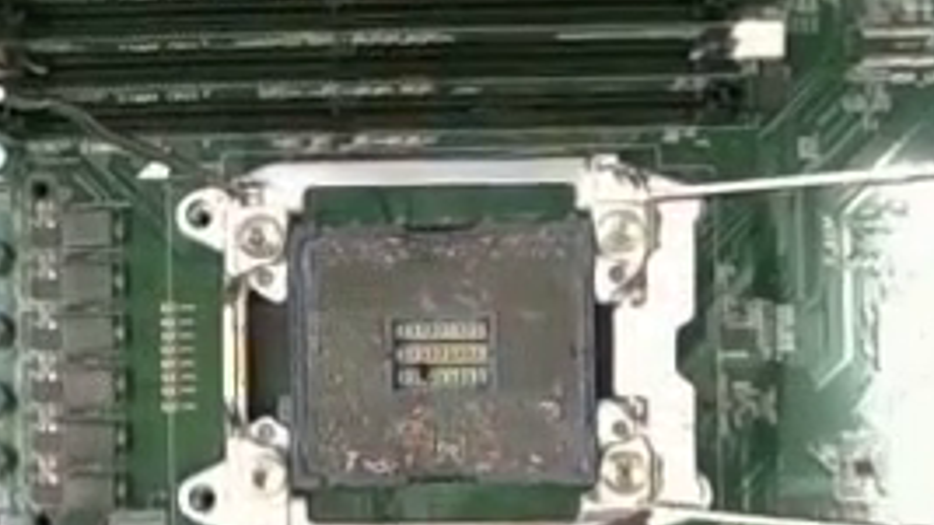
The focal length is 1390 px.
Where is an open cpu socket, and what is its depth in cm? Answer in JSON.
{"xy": [442, 362], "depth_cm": 27.0}
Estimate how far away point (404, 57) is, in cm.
27.3
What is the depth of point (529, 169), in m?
0.272
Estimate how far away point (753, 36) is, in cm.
25.5
